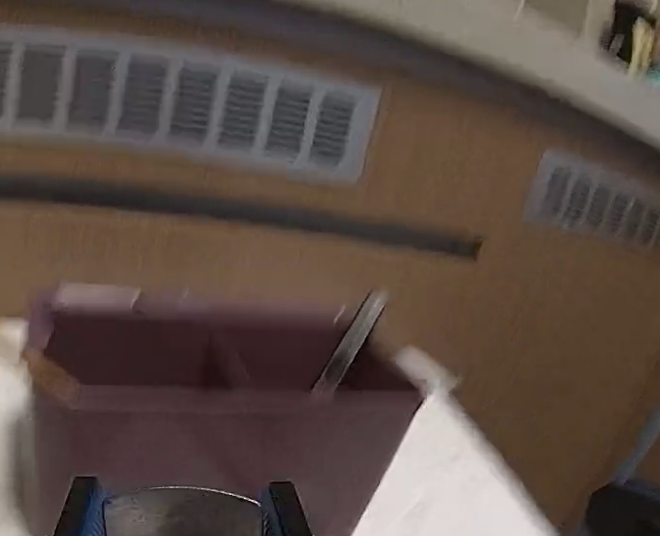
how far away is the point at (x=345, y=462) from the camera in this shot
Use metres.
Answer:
0.279 m.
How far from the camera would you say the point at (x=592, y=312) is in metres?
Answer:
0.689 m.
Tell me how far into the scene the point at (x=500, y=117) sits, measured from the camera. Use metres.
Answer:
0.531 m.
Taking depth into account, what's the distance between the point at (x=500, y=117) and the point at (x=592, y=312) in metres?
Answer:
0.292 m.
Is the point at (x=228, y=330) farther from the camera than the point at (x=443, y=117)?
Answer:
No.
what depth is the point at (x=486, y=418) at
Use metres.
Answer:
0.688 m.
